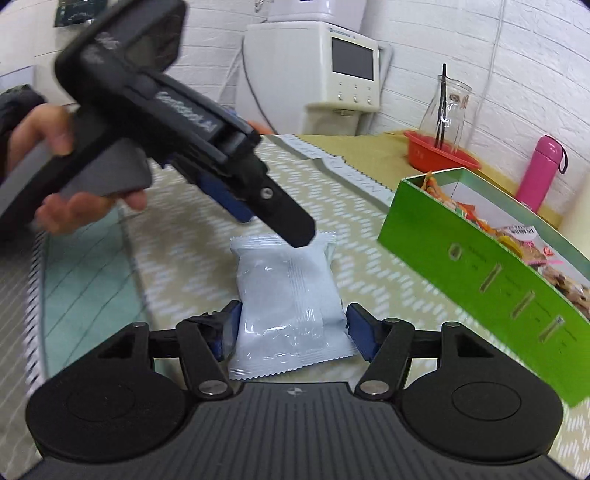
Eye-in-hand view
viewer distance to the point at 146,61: 12.7 centimetres.
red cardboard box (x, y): Not in frame.
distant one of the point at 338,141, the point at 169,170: The point at 338,141.
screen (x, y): 352,58
